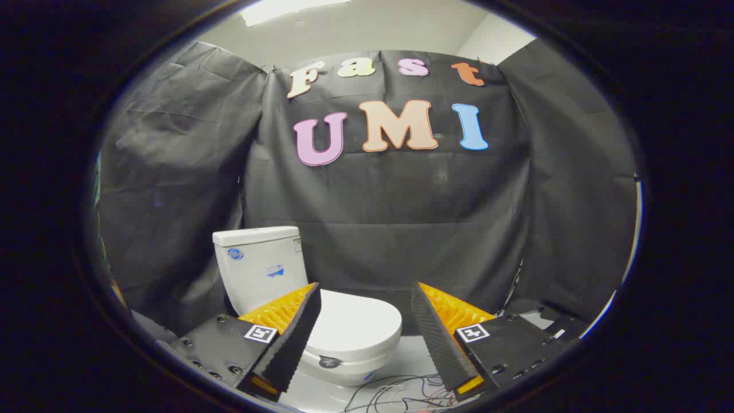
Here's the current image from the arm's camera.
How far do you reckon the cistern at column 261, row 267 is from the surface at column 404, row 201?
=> ~651 millimeters.
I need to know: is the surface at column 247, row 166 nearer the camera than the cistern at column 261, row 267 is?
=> No.
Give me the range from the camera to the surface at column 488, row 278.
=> ~793 millimeters.
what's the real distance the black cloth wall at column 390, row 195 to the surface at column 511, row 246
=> ~715 millimeters.
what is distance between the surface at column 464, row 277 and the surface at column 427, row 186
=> ~552 millimeters.
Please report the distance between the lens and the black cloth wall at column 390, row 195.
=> ~827 millimeters.
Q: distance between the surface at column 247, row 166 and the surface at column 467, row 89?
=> ~1314 millimeters.
